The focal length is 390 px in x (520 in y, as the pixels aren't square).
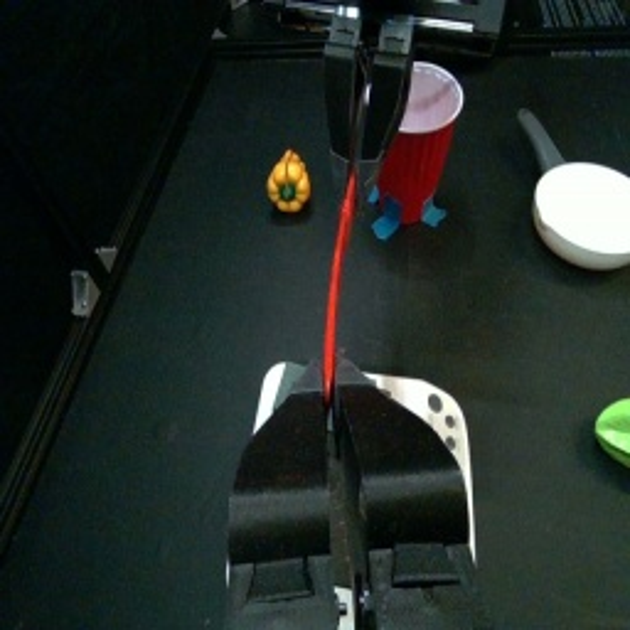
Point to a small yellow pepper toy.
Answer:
[294, 178]

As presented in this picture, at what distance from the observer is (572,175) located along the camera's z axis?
449mm

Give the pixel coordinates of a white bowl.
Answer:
[586,215]

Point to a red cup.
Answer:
[424,143]
